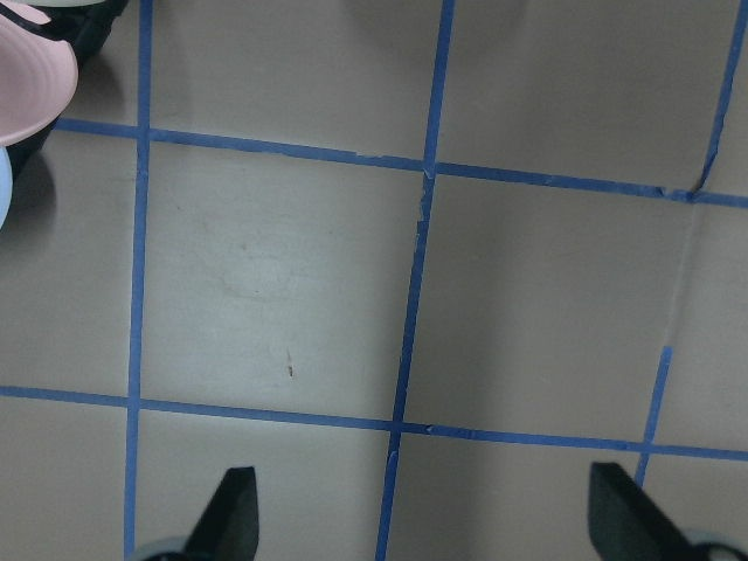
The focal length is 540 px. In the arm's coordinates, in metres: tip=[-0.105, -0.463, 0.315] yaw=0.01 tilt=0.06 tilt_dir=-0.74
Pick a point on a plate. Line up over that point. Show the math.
Plate: at (37, 67)
Where the gripper would land: (378, 292)
Error right in the image ~ -0.251 m
Error up in the image ~ 0.184 m
Image right, in the arm's axes = (cos(yaw), sin(yaw)) = (cos(0.01), sin(0.01)) = (1.000, 0.010)
Image up, in the arm's axes = (-sin(yaw), cos(yaw)) = (-0.010, 1.000)
Move = error right * image right + error up * image up = -0.251 * (1.000, 0.010) + 0.184 * (-0.010, 1.000) = (-0.253, 0.181) m
New position = tip + move = (-0.105, -0.463) + (-0.253, 0.181) = (-0.358, -0.282) m
Length of the move = sqrt((-0.253)**2 + 0.181**2) = 0.311 m
Already lined up (within 0.02 m)? 0.311 >= 0.02, so no
